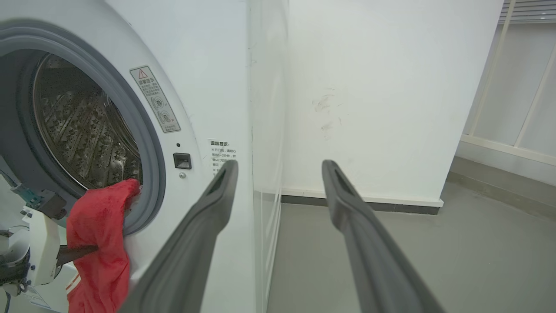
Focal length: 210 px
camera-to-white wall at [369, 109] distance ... 31.8 inches
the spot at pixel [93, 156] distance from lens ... 24.3 inches
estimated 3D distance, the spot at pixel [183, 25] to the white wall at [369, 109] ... 29.6 inches
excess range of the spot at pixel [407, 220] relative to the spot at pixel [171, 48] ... 26.7 inches
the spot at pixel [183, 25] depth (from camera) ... 8.1 inches
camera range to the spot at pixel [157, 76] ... 9.7 inches
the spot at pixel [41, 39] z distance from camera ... 9.5 inches
